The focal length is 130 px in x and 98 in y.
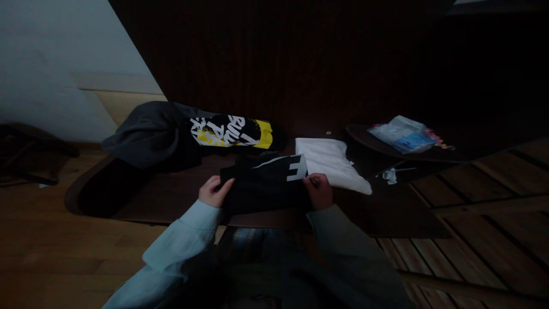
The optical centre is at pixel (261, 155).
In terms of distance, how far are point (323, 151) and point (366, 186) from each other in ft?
0.66

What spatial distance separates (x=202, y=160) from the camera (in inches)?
18.36

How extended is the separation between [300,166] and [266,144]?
0.621 feet

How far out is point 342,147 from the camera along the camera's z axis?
573 millimetres

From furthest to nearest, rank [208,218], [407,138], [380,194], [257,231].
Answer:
1. [380,194]
2. [257,231]
3. [407,138]
4. [208,218]

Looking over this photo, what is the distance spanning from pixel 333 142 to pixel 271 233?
532 millimetres

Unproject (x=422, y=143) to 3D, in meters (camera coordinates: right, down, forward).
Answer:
(0.449, -0.046, 0.373)

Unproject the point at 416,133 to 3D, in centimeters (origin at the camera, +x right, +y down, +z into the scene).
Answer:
(44.9, -8.3, 39.0)

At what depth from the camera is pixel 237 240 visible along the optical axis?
1.407 ft

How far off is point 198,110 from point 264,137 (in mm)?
254

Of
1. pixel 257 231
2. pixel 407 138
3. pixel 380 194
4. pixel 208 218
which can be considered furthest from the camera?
pixel 380 194

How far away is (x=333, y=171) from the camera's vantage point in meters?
0.44

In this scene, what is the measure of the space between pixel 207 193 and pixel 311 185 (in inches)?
9.21

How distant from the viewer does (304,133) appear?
0.60 meters

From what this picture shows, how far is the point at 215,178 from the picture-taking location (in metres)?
0.30

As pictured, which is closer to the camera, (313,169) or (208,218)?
(208,218)

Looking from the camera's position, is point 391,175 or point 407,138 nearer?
point 407,138

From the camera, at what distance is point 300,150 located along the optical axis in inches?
20.09

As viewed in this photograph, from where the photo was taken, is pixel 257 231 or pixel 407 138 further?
pixel 257 231

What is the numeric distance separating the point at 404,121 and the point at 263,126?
0.44m

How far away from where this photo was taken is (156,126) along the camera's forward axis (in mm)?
388

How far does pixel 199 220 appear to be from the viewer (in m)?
0.25

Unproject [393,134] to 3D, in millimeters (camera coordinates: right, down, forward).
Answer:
(399, -83, 406)
